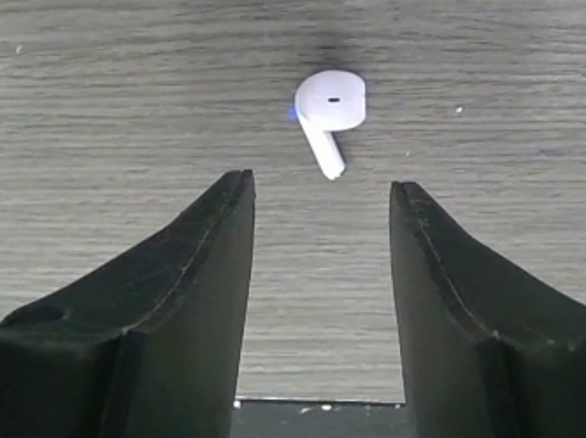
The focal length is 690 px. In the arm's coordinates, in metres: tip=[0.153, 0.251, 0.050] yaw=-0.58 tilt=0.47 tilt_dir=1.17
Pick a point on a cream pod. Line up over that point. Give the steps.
Cream pod: pixel (332, 97)
Going straight down, the gripper lands at: (333, 137)
Gap right in the image ~ 0.001 m
Gap up in the image ~ 0.015 m
Image right, in the arm's axes = (cos(yaw), sin(yaw)) = (cos(-0.58), sin(-0.58)) = (0.836, -0.548)
Image up, in the arm's axes = (-sin(yaw), cos(yaw)) = (0.548, 0.836)
Move = gap right * image right + gap up * image up = 0.001 * (0.836, -0.548) + 0.015 * (0.548, 0.836) = (0.009, 0.012) m
Goal = tip + move = (0.153, 0.251) + (0.009, 0.012) = (0.162, 0.263) m
Distance to move = sqrt(0.009**2 + 0.012**2) = 0.015 m
Lined up already (within 0.02 m)? 0.015 < 0.02, so yes
